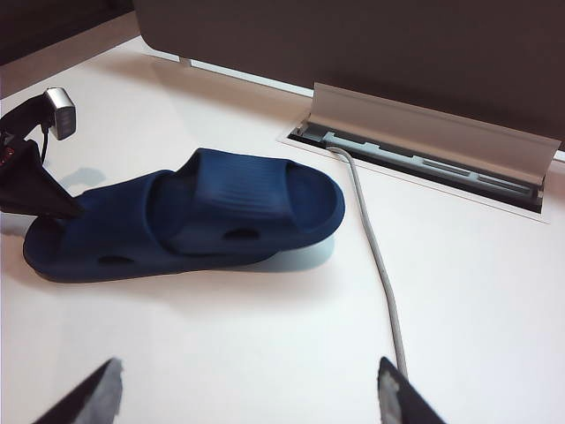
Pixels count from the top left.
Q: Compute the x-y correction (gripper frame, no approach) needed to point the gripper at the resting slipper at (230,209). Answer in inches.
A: You'd move 2.0 in left and 4.6 in down.
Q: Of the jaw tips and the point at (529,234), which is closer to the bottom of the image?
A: The jaw tips are nearer the bottom of the image than the point at (529,234).
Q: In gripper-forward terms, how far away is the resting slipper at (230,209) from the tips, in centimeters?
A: 26.2 cm or so.
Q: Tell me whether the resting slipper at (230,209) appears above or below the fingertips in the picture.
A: The resting slipper at (230,209) appears above the fingertips in the picture.
